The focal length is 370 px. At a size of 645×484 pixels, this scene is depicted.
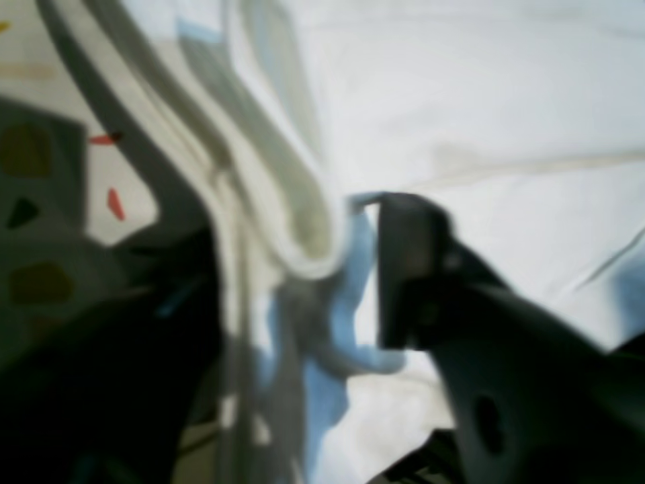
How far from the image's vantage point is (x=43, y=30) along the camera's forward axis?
3.45 inches

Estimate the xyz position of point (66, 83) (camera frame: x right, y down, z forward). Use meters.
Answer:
(-0.063, -0.039, 0.090)

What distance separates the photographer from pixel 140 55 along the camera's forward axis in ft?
0.30

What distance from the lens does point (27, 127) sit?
0.09 meters

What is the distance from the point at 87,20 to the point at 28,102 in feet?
0.08

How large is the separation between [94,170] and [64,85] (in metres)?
0.02

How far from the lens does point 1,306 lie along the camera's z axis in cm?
8.3

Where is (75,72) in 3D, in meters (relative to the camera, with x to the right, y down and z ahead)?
(-0.061, -0.042, 0.091)

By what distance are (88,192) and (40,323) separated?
0.03 m

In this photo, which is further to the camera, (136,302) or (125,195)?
(125,195)

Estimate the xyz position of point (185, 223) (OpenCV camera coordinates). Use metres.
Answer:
(-0.036, -0.005, 0.096)

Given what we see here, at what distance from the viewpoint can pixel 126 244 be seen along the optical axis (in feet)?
0.31

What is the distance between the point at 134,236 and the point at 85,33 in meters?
0.05

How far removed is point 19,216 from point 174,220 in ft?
0.11

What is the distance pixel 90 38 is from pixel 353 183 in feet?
0.26

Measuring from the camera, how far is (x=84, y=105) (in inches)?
3.59

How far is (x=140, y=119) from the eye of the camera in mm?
93

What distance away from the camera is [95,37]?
9.1 centimetres

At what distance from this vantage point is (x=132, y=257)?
9.5 centimetres
